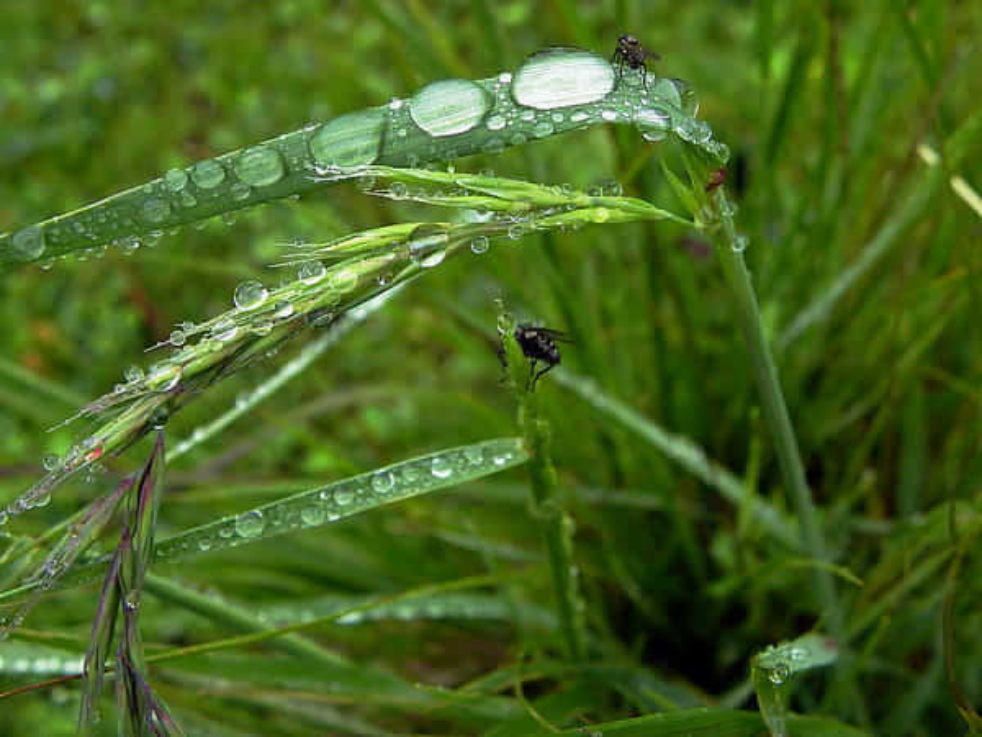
How far away does the black fly at (539, 348) sit from the point where this was shot? Roughly is fine.

12 centimeters

